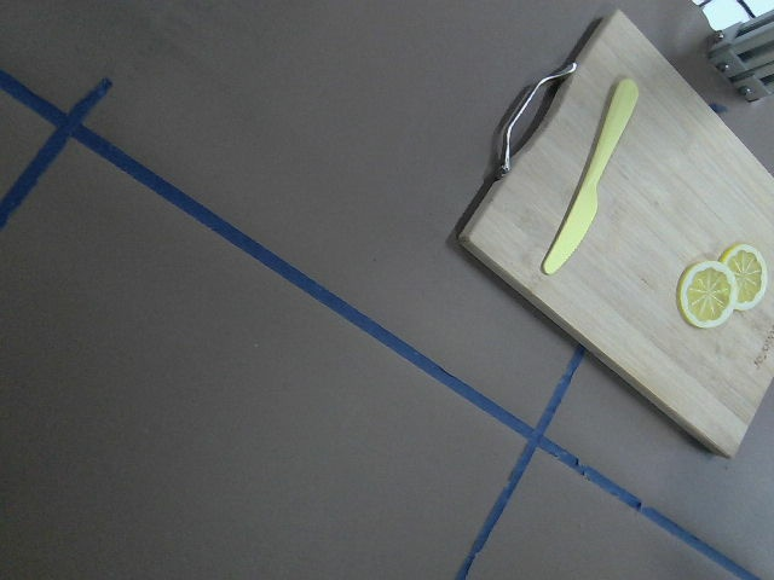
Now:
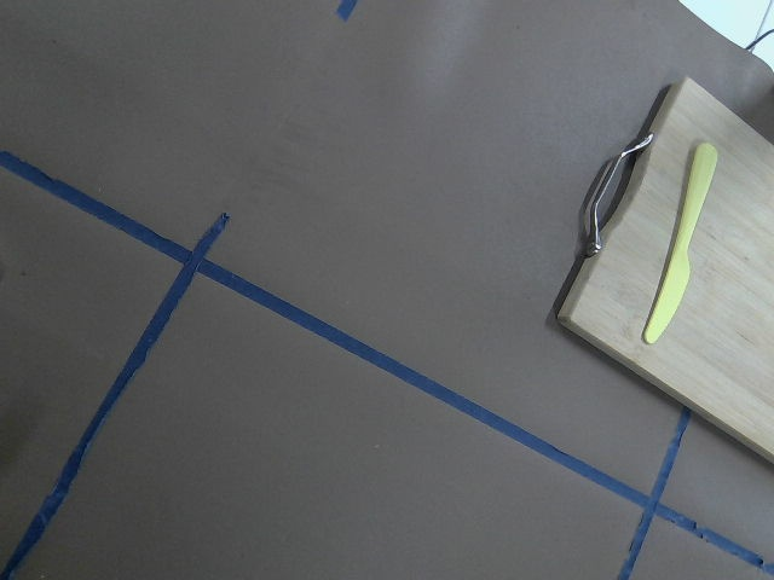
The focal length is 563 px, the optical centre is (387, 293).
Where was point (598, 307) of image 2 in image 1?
[499, 231]
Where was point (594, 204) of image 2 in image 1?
[508, 127]
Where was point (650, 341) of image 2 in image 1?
[548, 272]
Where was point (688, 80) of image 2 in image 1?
[619, 13]
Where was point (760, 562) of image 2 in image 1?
[638, 505]
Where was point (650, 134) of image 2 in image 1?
[573, 63]
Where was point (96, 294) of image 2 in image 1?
out of view
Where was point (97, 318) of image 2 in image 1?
out of view
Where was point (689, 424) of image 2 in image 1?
[582, 362]
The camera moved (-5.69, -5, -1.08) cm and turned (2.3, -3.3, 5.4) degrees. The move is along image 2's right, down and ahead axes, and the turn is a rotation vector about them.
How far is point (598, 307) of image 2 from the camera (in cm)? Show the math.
Match in image 1: (499, 231)
Lens distortion: small
With the camera's turn undone = (499, 231) rotated by (-2.3, 3.3, -5.4) degrees = (527, 241)
Shift in x = 527 - 598 = -71 px
Pixels from centre = 527 - 387 = 140 px
Depth = (focal length * move right - pixels from centre * move ahead) / shift = (563 * (-5.69) - 140 * (-1.08)) / (-71) = (-3203.47 - (-151.2)) / (-71) = -3052.27 / (-71) = 43.0 cm
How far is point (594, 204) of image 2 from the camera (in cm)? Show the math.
Match in image 1: (508, 127)
Lens distortion: small
With the camera's turn undone = (508, 127) rotated by (-2.3, 3.3, -5.4) degrees = (526, 137)
Shift in x = 526 - 594 = -68 px
Pixels from centre = 526 - 387 = 139 px
Depth = (focal length * move right - pixels from centre * move ahead) / shift = (563 * (-5.69) - 139 * (-1.08)) / (-68) = (-3203.47 - (-150.12)) / (-68) = -3053.35 / (-68) = 44.9 cm
